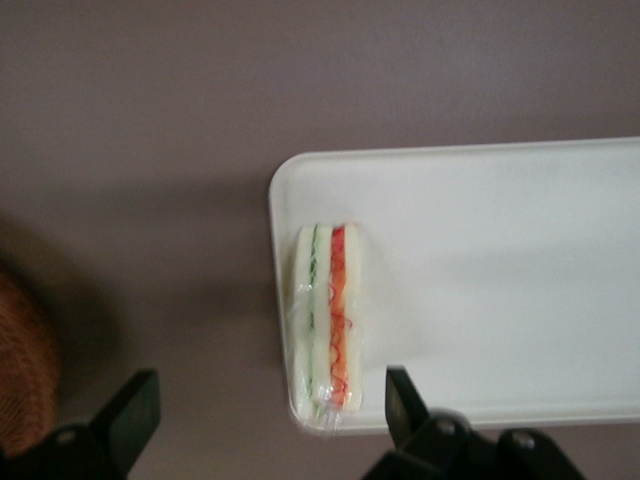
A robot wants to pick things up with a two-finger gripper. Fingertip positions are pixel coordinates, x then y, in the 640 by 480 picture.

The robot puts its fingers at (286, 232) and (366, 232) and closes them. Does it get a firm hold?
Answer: No

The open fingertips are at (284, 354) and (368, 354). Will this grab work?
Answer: Yes

